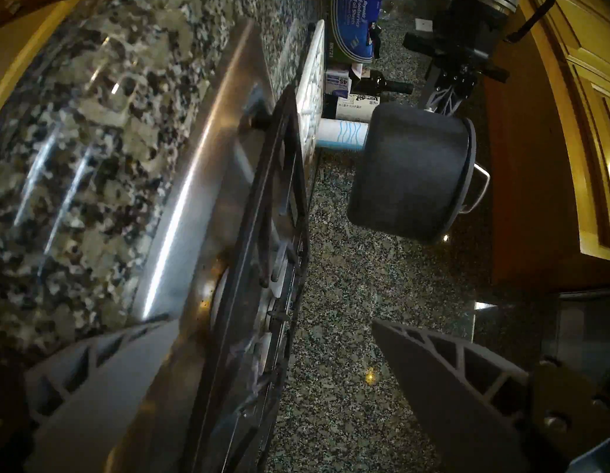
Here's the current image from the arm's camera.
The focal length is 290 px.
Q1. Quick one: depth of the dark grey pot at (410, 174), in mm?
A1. 280 millimetres

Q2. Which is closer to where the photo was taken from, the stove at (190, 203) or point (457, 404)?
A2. point (457, 404)

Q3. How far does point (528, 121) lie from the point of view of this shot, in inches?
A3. 22.8 inches

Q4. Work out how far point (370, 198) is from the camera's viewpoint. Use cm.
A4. 30.4 centimetres

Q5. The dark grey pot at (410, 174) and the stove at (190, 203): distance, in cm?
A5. 22.1 centimetres

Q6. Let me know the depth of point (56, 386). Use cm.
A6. 5.3 centimetres

